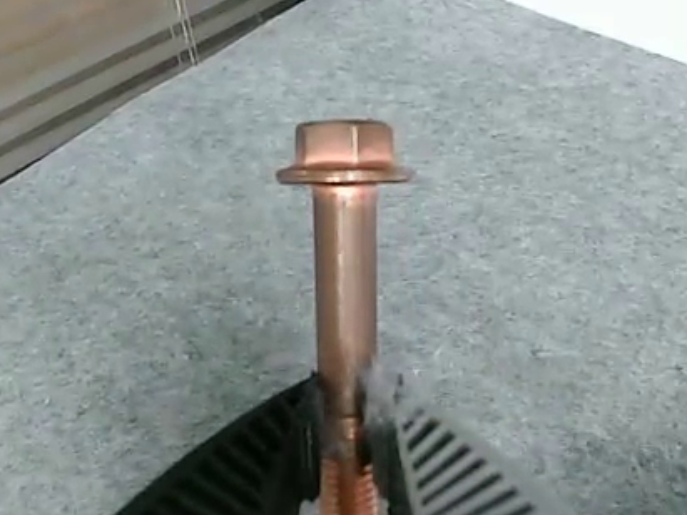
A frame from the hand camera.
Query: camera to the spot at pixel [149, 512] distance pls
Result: 0.096 m.
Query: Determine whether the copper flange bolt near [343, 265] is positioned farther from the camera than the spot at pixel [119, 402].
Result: No.
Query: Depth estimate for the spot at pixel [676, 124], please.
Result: 0.477 m.
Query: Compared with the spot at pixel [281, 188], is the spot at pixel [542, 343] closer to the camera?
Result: Yes.
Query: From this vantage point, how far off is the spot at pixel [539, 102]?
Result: 0.506 m.
